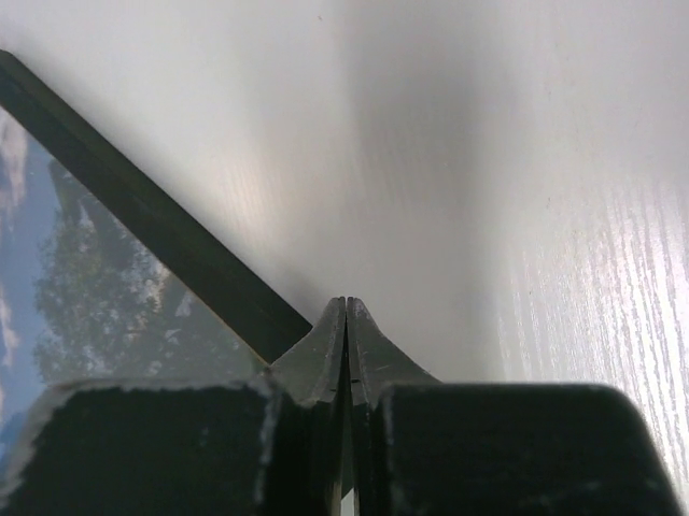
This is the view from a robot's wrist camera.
**Guess how far the surface at x=183, y=286 is from the lens. In centimeters, please.**
23.2 centimetres or so.

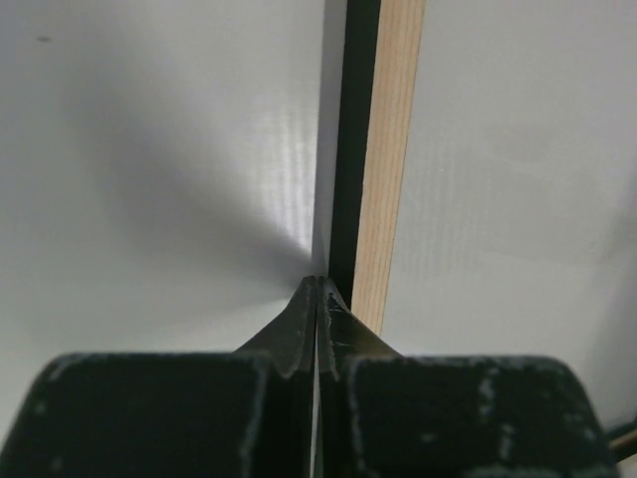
**Guess how far the surface at x=388, y=342 is from the lens. In centimeters, please.**
17.9 centimetres or so.

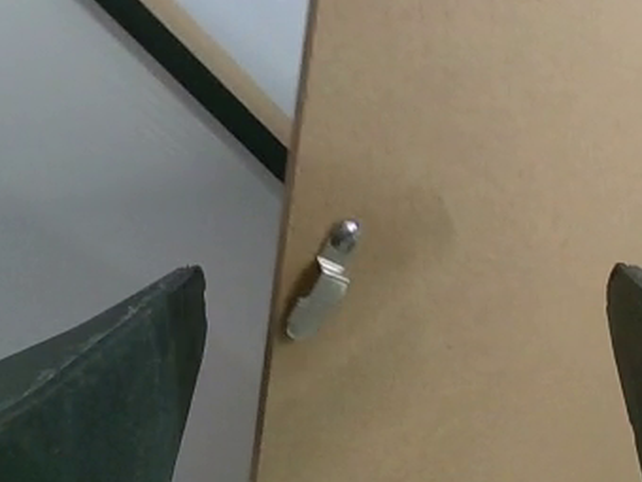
**Guess how far the surface at x=157, y=269 is from the lens. In centimeters, please.**
28.9 centimetres or so.

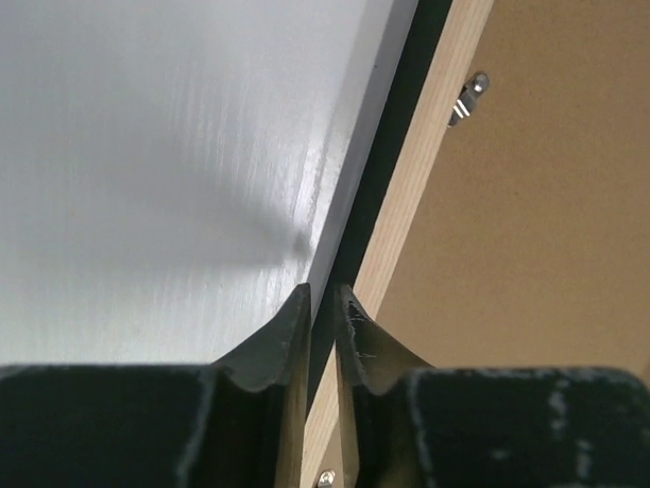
**Guess how far the surface at x=375, y=343 is from the lens. In centimeters, please.**
9.2 centimetres or so.

